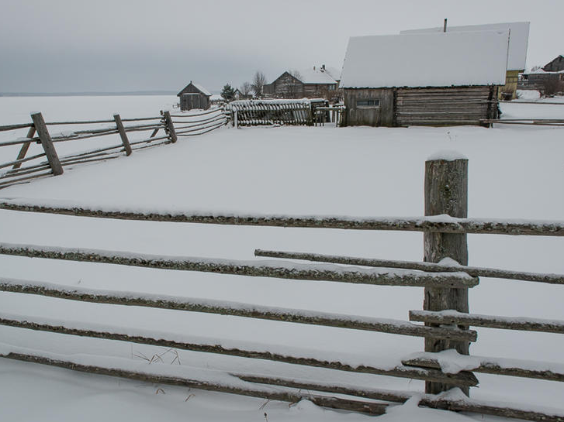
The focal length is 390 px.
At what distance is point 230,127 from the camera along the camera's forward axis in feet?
67.7

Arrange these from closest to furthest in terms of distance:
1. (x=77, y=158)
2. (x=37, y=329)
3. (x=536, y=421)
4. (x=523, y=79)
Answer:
(x=536, y=421)
(x=37, y=329)
(x=77, y=158)
(x=523, y=79)

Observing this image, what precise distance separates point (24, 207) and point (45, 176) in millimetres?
7243

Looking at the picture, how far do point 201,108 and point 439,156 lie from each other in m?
47.4

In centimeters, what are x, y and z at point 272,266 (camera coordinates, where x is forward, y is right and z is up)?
(226, -6, -32)

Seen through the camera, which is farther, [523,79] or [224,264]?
[523,79]

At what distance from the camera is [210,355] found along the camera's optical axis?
2.93 metres

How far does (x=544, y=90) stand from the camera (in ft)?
136

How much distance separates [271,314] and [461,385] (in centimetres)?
110

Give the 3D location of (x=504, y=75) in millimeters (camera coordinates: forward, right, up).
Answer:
(16897, 9206, 5639)

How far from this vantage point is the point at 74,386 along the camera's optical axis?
245 centimetres

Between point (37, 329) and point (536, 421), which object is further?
point (37, 329)

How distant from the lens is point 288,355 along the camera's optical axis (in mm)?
2319

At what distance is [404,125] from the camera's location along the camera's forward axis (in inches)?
706

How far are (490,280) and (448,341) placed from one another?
232 centimetres

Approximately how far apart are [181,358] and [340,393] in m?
1.21

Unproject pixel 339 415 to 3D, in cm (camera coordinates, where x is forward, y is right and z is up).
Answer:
(226, 32, -116)

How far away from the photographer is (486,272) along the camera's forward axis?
2.40 metres

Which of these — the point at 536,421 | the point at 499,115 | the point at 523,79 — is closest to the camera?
the point at 536,421

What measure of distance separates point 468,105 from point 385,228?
17.8m

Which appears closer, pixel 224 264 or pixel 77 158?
pixel 224 264

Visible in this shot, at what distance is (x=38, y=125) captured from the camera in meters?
8.06

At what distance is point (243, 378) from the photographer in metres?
2.37
